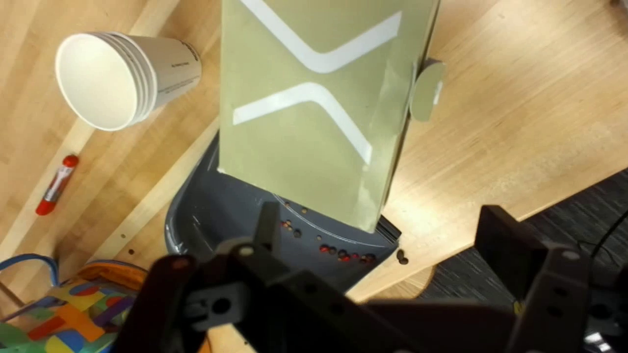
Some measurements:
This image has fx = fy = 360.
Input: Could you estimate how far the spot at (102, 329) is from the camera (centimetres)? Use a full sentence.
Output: Looking through the camera, the spot at (102, 329) is about 46.0 cm away.
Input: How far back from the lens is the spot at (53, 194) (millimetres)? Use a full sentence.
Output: The spot at (53, 194) appears at a camera distance of 531 mm.
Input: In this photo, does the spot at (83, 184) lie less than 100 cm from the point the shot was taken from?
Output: yep
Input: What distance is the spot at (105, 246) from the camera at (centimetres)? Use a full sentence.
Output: Measured from the camera, the spot at (105, 246) is 56.2 cm away.
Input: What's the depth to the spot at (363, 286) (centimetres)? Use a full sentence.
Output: In this image, the depth of the spot at (363, 286) is roughly 44.3 cm.
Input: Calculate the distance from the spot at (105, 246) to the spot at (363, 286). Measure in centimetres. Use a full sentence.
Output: The actual distance between the spot at (105, 246) and the spot at (363, 286) is close to 40.5 cm.
